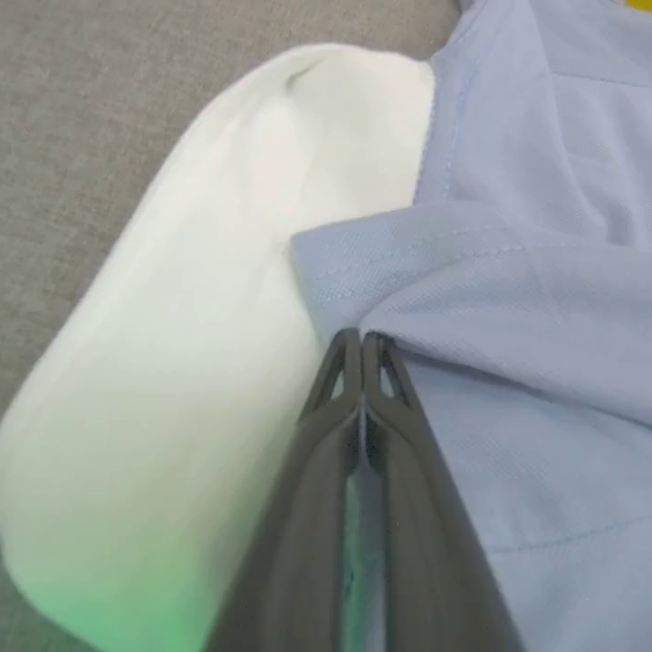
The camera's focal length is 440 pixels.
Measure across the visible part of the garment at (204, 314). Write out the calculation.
Real span ≈ 16.4 cm
Edges: (59, 622), (332, 45)
Span in the image = √((332 - 59)² + (622 - 45)²) = 638 px
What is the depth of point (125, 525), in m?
0.093
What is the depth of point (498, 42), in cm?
16.1
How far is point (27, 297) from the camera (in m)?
0.103
